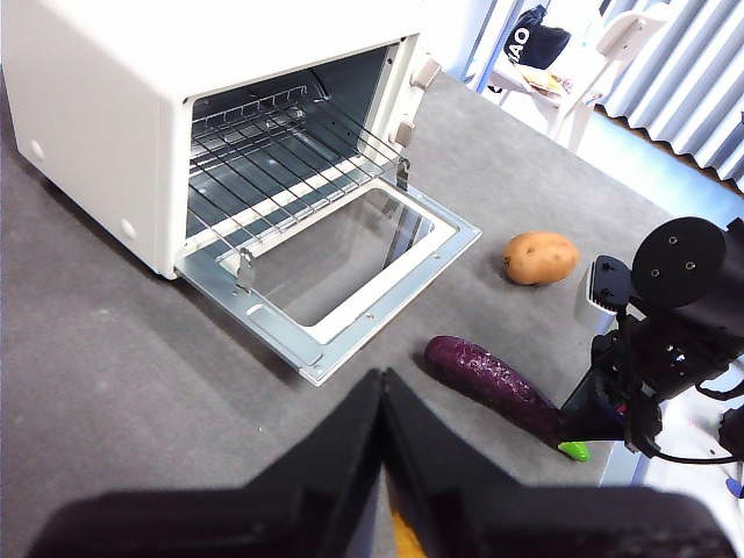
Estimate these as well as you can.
Q1. If each object's y is its pixel distance from the top edge of the image, which is farther from zero, the dark purple eggplant or the potato?
A1. The dark purple eggplant

Q2. In a top-bottom mirrored copy of this photo, which side shows the potato, left or right?
A2. Right

